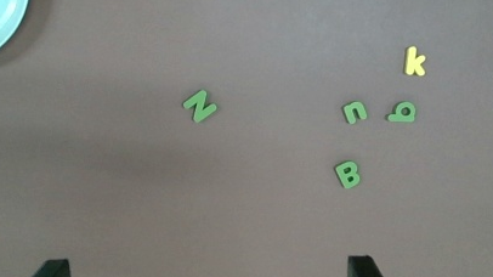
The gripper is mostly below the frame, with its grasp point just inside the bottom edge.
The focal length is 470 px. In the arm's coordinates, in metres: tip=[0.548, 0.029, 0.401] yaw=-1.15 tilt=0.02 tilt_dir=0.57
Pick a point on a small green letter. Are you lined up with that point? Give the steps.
Small green letter: at (349, 175)
Spot straight below the gripper: (230, 111)
Error right in the image ≈ 0.142 m
Error up in the image ≈ -0.080 m
Image right, in the arm's axes = (cos(yaw), sin(yaw)) = (cos(-1.15), sin(-1.15)) = (0.408, -0.913)
Image up, in the arm's axes = (-sin(yaw), cos(yaw)) = (0.913, 0.408)
Move = error right * image right + error up * image up = 0.142 * (0.408, -0.913) + (-0.080) * (0.913, 0.408) = (-0.015, -0.162) m
Target = tip + move = (0.548, 0.029) + (-0.015, -0.162) = (0.533, -0.133) m
Distance to move = sqrt((-0.015)^2 + (-0.162)^2) = 0.163 m
Lined up (within 0.02 m)? 0.163 >= 0.02, so no
